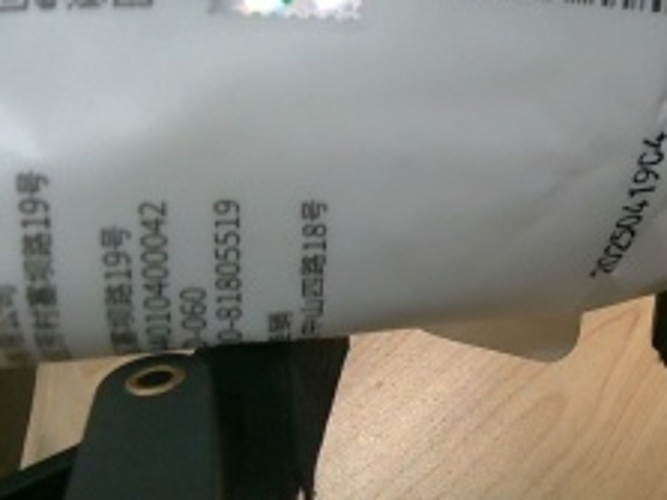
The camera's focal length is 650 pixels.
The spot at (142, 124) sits 0.053 m from the camera.
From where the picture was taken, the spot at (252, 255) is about 0.057 m away.
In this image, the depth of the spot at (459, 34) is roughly 0.053 m.
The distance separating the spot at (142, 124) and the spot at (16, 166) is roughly 0.010 m.
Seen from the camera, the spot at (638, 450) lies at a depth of 0.170 m.
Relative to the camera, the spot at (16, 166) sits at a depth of 0.053 m.
